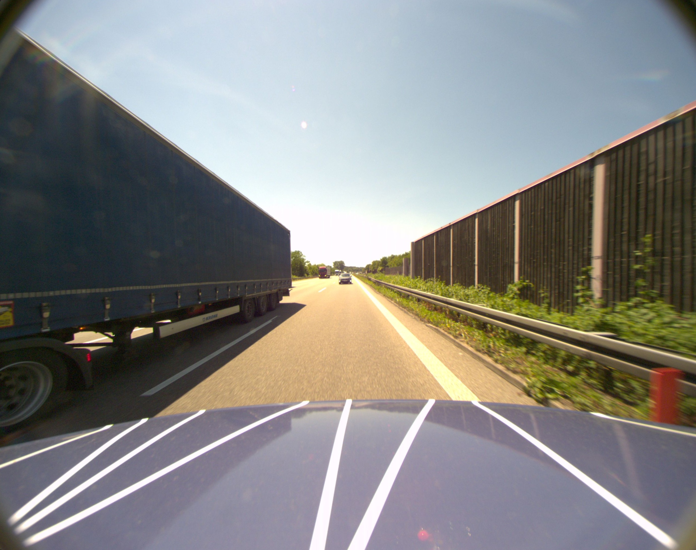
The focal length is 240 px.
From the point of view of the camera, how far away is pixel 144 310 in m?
3.91

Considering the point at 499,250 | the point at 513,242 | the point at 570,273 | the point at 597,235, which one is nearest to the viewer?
the point at 597,235

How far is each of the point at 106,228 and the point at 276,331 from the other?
4.57 m

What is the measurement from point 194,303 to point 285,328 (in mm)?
2928

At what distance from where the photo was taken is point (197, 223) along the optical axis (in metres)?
5.33

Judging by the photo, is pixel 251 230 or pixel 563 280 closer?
pixel 563 280

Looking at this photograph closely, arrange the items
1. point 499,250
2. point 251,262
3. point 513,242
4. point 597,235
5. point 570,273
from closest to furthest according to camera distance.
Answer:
point 597,235 < point 570,273 < point 513,242 < point 499,250 < point 251,262

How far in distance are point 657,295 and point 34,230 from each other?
24.9 ft

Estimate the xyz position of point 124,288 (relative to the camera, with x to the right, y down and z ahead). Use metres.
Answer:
(-3.29, 0.16, 3.58)

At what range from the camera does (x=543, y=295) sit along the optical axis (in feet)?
17.3

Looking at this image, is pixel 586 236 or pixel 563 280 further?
pixel 563 280

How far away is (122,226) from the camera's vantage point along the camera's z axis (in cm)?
356

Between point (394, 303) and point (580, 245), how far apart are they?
28.3ft

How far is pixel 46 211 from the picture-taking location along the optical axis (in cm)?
268

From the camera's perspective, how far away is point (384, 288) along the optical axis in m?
19.9

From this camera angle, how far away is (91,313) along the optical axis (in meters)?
3.11

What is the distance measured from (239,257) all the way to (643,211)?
8384 millimetres

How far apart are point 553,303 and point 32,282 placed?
7.89 metres

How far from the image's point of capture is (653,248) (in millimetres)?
3341

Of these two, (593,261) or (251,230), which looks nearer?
(593,261)

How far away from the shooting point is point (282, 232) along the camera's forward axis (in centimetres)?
1207

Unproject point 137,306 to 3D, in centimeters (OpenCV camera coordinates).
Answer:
(-327, 44, 377)

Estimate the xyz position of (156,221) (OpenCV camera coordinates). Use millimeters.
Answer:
(-3325, -968, 4213)
